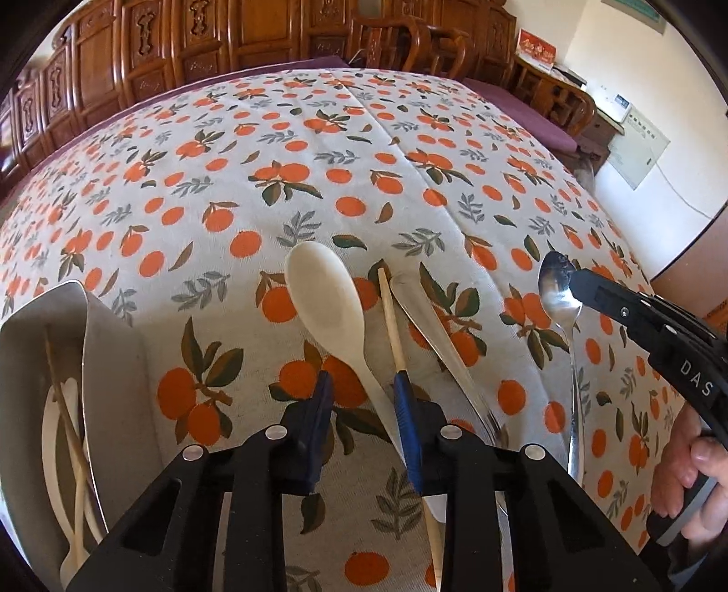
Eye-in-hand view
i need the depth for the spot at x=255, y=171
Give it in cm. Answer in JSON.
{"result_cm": 19.7}
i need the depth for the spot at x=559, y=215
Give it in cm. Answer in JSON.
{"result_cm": 23.3}
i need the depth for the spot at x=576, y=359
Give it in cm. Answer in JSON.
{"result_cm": 15.4}
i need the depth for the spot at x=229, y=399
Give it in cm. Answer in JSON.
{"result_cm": 11.9}
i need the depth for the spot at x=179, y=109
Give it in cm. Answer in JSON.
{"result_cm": 26.7}
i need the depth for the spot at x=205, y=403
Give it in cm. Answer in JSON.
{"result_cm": 11.6}
